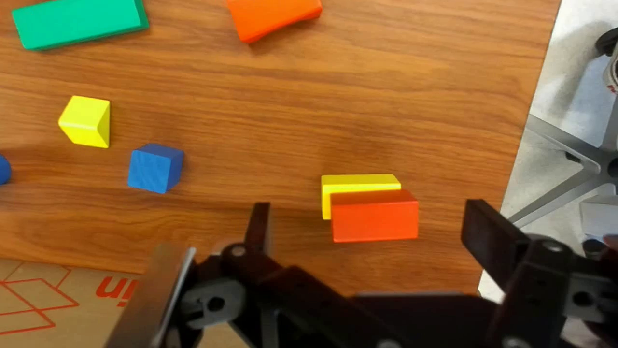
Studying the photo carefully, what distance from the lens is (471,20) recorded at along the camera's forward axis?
27.7cm

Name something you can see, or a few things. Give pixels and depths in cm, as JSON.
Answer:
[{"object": "yellow block", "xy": [359, 183], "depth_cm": 28.7}, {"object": "orange block", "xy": [375, 220], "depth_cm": 26.3}]

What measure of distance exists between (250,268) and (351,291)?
26.3cm

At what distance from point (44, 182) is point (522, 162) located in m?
1.263

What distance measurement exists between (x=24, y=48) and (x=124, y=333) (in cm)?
30.8

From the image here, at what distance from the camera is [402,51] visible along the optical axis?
0.283 metres

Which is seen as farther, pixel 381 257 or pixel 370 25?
pixel 381 257

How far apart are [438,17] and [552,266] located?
23.0cm

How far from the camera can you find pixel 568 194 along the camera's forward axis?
3.385 ft

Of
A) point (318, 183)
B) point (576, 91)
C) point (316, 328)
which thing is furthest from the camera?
point (576, 91)

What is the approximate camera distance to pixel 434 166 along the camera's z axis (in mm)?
310

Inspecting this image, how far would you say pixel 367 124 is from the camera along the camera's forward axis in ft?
0.985

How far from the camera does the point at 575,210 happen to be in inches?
46.14

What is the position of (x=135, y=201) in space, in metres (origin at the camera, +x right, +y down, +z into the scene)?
(-0.157, 0.023, 0.319)

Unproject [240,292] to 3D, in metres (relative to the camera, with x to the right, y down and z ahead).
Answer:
(-0.022, 0.037, 0.112)

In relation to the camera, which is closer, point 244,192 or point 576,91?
point 244,192

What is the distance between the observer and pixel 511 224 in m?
0.132

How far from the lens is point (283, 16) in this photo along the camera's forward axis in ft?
0.804
